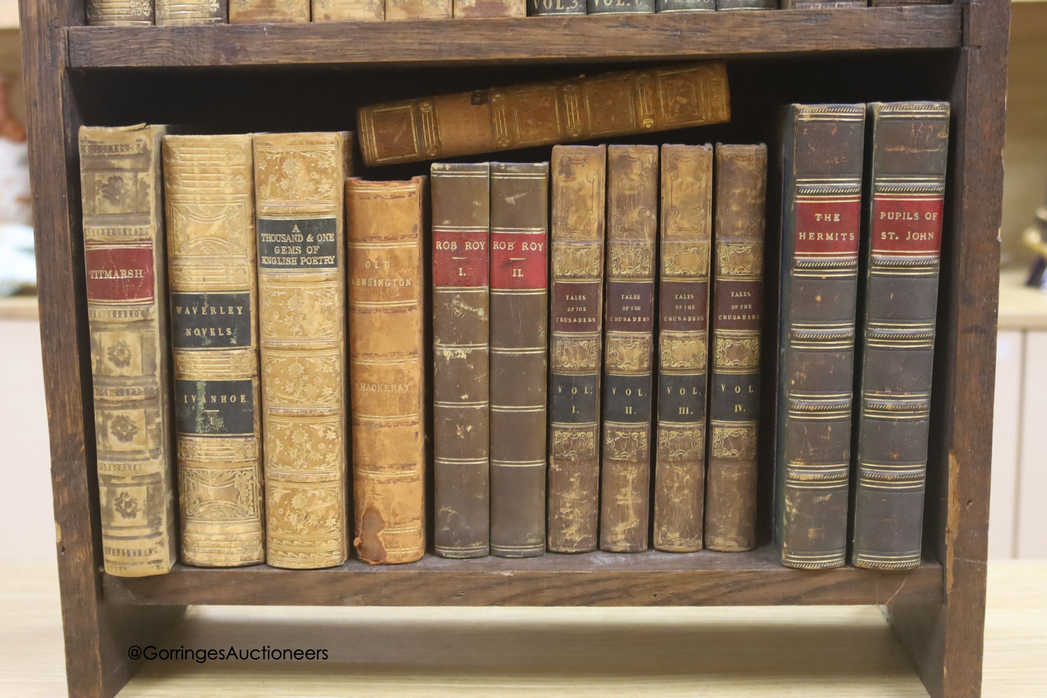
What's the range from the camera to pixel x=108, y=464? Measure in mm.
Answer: 637
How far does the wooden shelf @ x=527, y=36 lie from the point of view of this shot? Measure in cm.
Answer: 61.7
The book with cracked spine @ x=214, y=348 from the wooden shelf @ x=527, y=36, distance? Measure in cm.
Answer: 19.2
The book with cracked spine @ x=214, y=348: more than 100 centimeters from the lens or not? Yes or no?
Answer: no
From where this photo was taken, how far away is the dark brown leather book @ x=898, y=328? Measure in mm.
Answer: 630
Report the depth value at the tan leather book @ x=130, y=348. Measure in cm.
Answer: 62.9
